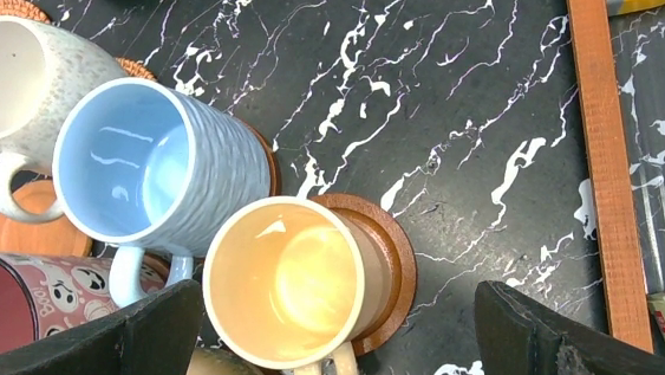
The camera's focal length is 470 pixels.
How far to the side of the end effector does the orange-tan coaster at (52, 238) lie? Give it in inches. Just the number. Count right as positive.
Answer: -9.1
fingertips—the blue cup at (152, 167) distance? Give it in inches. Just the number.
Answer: 9.4
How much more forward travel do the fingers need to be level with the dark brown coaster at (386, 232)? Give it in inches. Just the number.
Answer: 4.4
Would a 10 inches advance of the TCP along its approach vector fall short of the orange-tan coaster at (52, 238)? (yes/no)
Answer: no
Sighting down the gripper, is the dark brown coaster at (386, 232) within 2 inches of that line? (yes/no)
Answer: no
